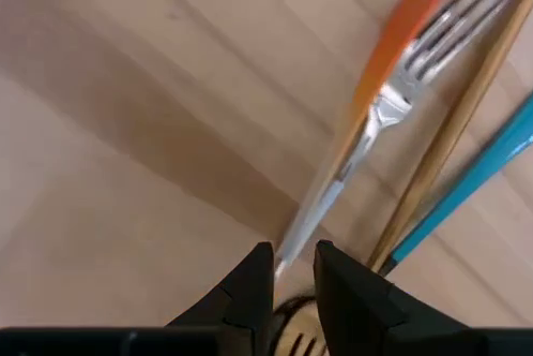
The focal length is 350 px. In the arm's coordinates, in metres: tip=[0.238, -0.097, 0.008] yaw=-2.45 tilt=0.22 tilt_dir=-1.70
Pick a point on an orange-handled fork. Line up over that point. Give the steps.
Orange-handled fork: pixel (410, 57)
Where the gripper would land: (285, 235)
Gap right in the picture ≈ 0.043 m
Gap up in the picture ≈ 0.063 m
Picture right, in the arm's axes = (cos(yaw), sin(yaw)) = (cos(-2.45), sin(-2.45)) = (-0.770, -0.638)
Picture up, in the arm's axes = (-sin(yaw), cos(yaw)) = (0.638, -0.770)
Move = gap right · picture right + gap up · picture up = 0.043 · (-0.770, -0.638) + 0.063 · (0.638, -0.770) = (0.007, -0.076) m
Target = tip + move = (0.238, -0.097) + (0.007, -0.076) = (0.245, -0.173) m
Length of the move = √(0.007² + (-0.076)²) = 0.076 m
Lined up to begin with (within 0.02 m)? 0.076 ≥ 0.02, so no
